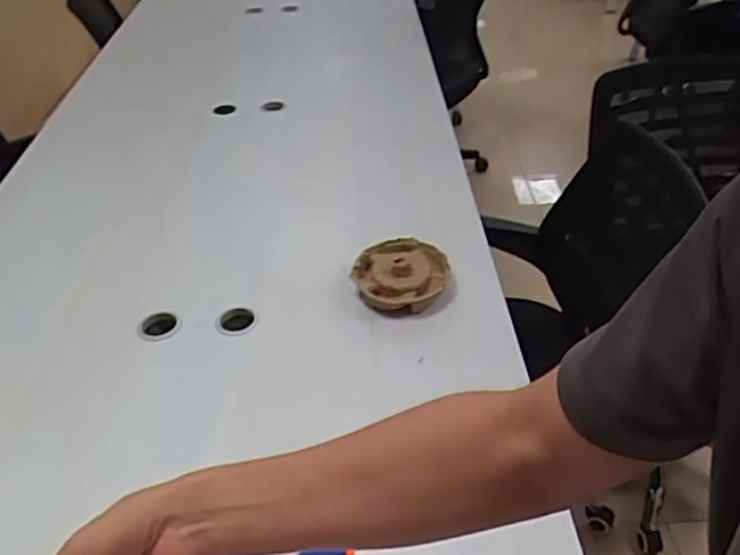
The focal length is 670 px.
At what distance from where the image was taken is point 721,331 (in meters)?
0.311

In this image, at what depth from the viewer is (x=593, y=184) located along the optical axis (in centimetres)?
125.1

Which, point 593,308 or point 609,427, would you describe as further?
point 593,308

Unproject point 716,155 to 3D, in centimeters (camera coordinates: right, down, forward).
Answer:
(75.2, -26.5, 141.4)

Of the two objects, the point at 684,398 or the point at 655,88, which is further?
the point at 655,88

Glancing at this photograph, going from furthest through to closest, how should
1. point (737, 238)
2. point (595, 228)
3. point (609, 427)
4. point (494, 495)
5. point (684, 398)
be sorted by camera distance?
1. point (595, 228)
2. point (494, 495)
3. point (609, 427)
4. point (684, 398)
5. point (737, 238)

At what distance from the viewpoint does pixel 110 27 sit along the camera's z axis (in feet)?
6.290

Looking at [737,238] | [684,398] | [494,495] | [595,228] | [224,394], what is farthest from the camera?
[595,228]

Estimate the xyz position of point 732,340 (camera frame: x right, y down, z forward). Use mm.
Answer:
(169, 29, 306)

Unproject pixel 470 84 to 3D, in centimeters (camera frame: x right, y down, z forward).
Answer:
(33.6, -64.3, 220.0)

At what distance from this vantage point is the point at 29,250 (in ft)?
5.489

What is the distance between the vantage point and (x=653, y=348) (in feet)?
1.145

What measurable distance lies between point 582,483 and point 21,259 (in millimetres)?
1560

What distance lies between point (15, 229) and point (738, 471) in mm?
1714

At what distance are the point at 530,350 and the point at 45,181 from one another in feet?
4.065

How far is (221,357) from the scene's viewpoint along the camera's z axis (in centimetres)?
112.8

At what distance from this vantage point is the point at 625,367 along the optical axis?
0.364 meters

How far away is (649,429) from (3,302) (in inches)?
63.46

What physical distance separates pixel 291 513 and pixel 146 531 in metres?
0.096

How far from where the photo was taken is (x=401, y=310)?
105.0 centimetres

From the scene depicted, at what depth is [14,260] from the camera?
5.335 ft

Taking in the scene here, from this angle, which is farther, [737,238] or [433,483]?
[433,483]

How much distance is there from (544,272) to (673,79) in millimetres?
465
